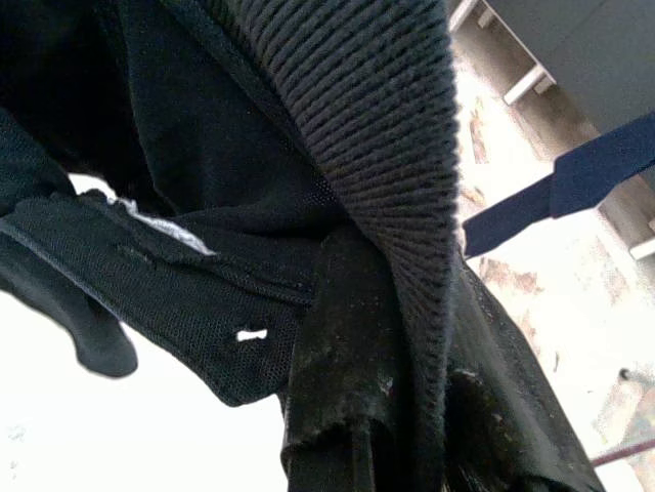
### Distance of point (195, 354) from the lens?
Approximately 8.9 cm.

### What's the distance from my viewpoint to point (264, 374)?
Depth: 8.8 cm.

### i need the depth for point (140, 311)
Roughly 9.7 cm from the viewpoint.

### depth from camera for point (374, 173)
Looks like 6.2 cm.

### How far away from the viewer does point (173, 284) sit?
Roughly 10.1 cm from the viewpoint.

